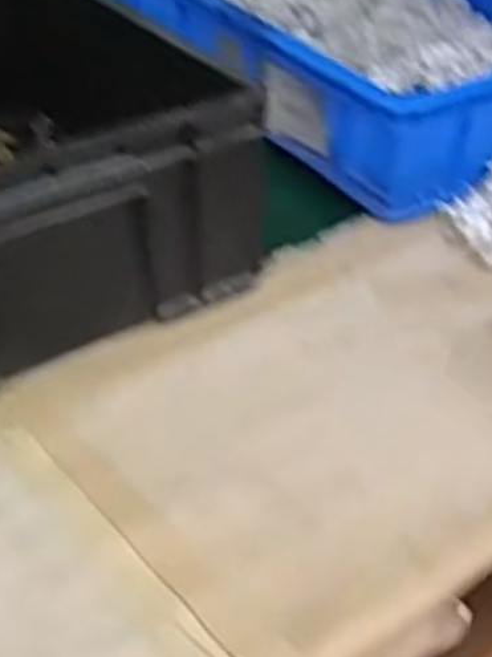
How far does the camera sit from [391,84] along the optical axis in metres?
1.109

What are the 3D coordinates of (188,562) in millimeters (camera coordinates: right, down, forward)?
(-34, 139, 561)

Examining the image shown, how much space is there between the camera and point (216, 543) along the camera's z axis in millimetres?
573

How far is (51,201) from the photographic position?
2.085 ft

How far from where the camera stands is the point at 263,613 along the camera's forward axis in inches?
20.87

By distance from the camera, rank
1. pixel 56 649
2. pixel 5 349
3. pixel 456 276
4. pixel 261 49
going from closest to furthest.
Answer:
pixel 56 649 → pixel 5 349 → pixel 456 276 → pixel 261 49

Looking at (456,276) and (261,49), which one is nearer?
(456,276)

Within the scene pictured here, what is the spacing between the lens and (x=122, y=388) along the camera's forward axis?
0.689 m

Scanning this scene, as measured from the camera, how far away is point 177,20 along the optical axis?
110.1cm

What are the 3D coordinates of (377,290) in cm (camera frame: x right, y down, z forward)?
(11.1, -3.2, 79.4)

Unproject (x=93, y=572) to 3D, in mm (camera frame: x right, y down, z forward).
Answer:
(-89, 144, 557)

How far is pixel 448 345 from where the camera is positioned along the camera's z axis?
29.11 inches

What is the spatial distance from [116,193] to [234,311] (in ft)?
0.496

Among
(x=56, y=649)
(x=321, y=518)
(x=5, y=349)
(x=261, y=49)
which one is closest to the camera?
(x=56, y=649)

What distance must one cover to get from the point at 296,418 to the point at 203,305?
0.153 m

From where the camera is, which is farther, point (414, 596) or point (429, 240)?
point (429, 240)

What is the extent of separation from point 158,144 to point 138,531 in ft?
0.894

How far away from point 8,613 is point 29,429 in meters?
0.151

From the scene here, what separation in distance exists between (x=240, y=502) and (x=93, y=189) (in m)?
0.231

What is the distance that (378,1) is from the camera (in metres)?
1.246

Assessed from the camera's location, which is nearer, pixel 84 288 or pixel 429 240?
pixel 84 288

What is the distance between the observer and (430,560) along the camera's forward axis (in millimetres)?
558

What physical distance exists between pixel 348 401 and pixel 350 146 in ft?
1.037
